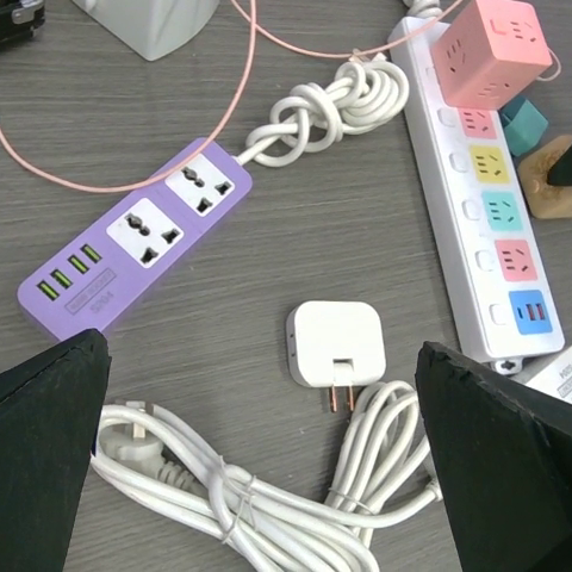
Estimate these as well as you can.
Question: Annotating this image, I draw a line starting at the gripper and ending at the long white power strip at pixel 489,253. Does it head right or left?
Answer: Right

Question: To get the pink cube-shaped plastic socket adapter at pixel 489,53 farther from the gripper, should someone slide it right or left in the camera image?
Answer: Right

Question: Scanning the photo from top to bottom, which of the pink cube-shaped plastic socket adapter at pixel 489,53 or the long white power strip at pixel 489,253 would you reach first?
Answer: The pink cube-shaped plastic socket adapter

